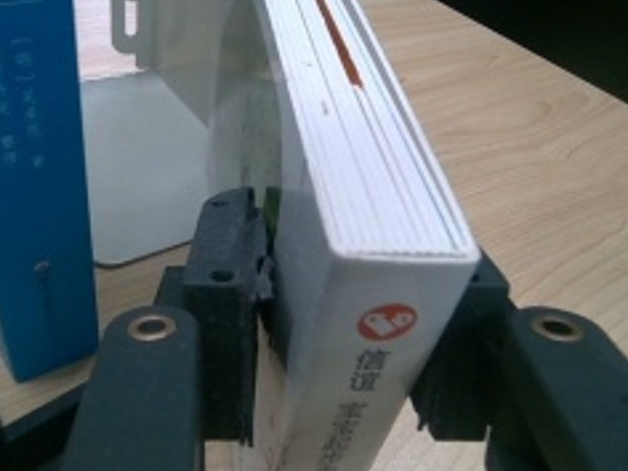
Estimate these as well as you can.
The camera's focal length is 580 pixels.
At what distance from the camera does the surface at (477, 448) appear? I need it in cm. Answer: 19.3 centimeters
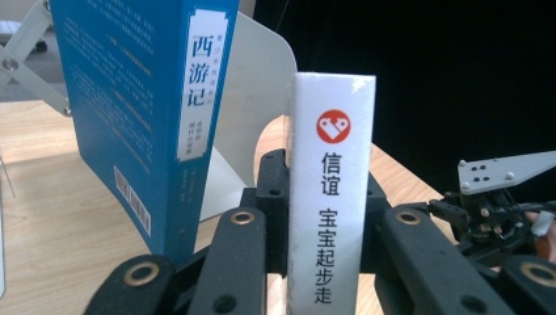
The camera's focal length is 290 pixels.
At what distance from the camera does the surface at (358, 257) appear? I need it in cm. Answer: 7.5 centimeters
